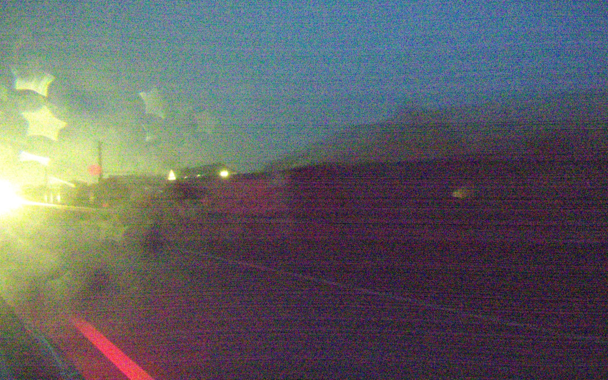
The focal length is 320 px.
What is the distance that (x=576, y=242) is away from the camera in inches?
160

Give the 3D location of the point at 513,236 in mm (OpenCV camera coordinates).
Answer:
(3729, 809, 5496)

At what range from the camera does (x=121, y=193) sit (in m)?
18.0

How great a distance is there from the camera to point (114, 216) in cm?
1568

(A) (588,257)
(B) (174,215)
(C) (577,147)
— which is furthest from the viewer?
(B) (174,215)

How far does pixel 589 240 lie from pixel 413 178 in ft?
9.56

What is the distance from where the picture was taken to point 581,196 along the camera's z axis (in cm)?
490

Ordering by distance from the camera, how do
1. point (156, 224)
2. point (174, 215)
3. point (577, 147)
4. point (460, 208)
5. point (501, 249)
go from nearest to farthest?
1. point (501, 249)
2. point (577, 147)
3. point (460, 208)
4. point (174, 215)
5. point (156, 224)

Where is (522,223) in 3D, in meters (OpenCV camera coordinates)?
(3.81, 0.58, 5.39)

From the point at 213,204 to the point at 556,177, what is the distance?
975 centimetres

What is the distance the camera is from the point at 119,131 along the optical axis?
18.9 metres

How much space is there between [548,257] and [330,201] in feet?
15.1

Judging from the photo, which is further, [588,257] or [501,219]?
[501,219]

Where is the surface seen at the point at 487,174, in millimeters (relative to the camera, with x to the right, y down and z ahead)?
(3427, -262, 5765)

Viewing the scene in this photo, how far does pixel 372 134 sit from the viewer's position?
34.6 metres

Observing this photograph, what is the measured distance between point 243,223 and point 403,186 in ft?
14.2

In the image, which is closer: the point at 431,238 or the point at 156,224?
the point at 431,238

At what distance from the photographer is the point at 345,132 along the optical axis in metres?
10.0

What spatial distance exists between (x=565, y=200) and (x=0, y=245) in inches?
569

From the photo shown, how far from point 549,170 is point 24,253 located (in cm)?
1198

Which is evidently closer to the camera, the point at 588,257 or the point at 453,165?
the point at 588,257

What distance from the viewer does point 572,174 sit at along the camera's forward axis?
497cm

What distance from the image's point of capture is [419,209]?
6544mm
